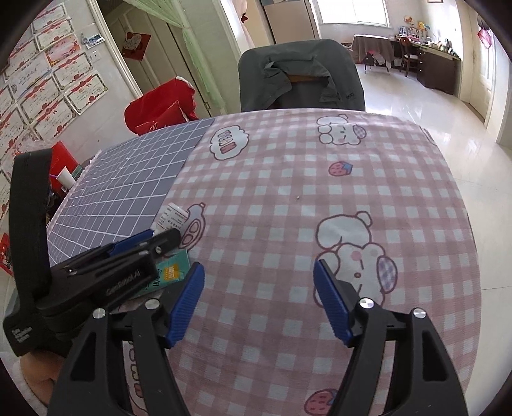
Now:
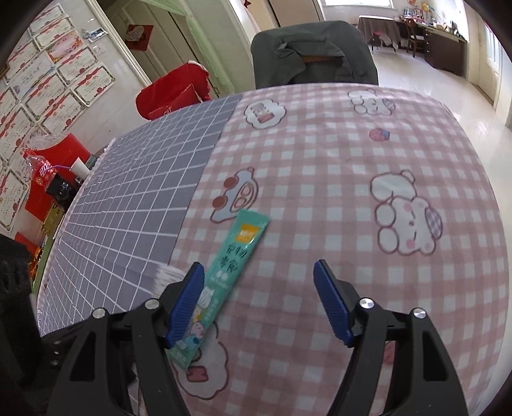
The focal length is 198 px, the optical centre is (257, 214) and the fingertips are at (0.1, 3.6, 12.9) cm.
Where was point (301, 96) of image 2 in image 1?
[269, 123]
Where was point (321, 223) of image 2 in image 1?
[257, 269]
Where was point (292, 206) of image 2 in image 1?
[231, 248]
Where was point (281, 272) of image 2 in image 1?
[213, 314]
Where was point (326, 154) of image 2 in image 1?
[277, 192]
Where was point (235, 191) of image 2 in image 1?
[184, 227]
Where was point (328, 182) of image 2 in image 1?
[271, 224]
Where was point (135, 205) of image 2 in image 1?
[106, 227]
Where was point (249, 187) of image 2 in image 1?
[197, 223]
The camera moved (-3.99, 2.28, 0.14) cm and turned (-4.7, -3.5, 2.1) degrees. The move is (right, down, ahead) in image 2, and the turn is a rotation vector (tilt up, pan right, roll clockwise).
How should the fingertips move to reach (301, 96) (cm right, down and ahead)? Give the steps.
Same point in image 1: (269, 123)
Lens distortion: too large to triangulate
Depth ≈ 25.9 cm
Right of the camera ≈ 6.8 cm
Down from the camera ≈ -18.3 cm
Offset = (right, down, depth) − fingertips = (6.8, -18.3, 25.9) − (0.1, 3.6, 12.9) = (6.7, -21.9, 13.0) cm
Would closing now pinch that exact spot? no
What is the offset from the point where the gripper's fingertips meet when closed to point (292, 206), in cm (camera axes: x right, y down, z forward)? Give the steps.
Same point in image 1: (231, 248)
Lens distortion: small
Without the rotation = (231, 248) rotated by (4.7, 3.5, -2.1) degrees = (244, 232)
Parallax in x = 244 − 292 = -48 px
Pixels from centre = 244 − 257 = -13 px
Depth = (focal length × move right − pixels from centre × move ahead) / parallax = (198 × (-3.99) − (-13) × 0.14) / (-48) = (-790.02 − (-1.82)) / (-48) = -788.2 / (-48) = 16.4 cm
Right of the camera = (x − centre x) × depth / focal length = (292 − 257) × 16.4 / 198 = 2.9 cm
Down from the camera = (y − centre y) × depth / focal length = (206 − 214) × 16.4 / 198 = -0.7 cm
Offset = (right, down, depth) − fingertips = (2.9, -0.7, 16.4) − (0.1, 3.6, 12.9) = (2.8, -4.3, 3.5) cm
Would closing now pinch that exact spot? no
